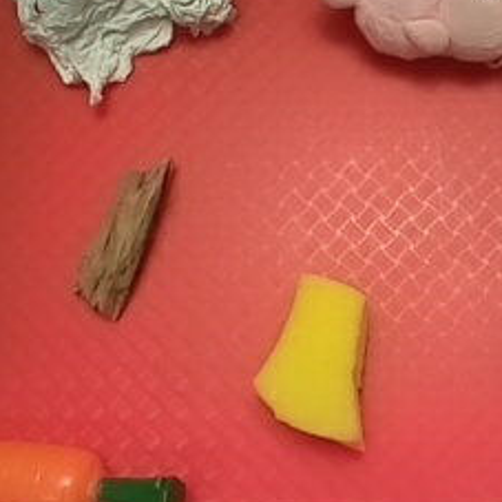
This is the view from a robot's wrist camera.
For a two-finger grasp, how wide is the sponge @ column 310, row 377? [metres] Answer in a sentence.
A grasp on the sponge @ column 310, row 377 requires a jaw opening of about 0.034m.
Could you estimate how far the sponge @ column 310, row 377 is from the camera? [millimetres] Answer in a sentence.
The camera sees the sponge @ column 310, row 377 at a depth of 263mm.
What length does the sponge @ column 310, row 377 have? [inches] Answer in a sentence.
The object referred to as the sponge @ column 310, row 377 is roughly 2.3in long.
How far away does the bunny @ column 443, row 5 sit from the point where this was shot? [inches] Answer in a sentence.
From the lens, the bunny @ column 443, row 5 is about 10.7in away.
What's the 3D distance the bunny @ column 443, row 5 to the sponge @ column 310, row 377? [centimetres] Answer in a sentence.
In the real scene, the bunny @ column 443, row 5 and the sponge @ column 310, row 377 are separated by 14.8cm, point to point.
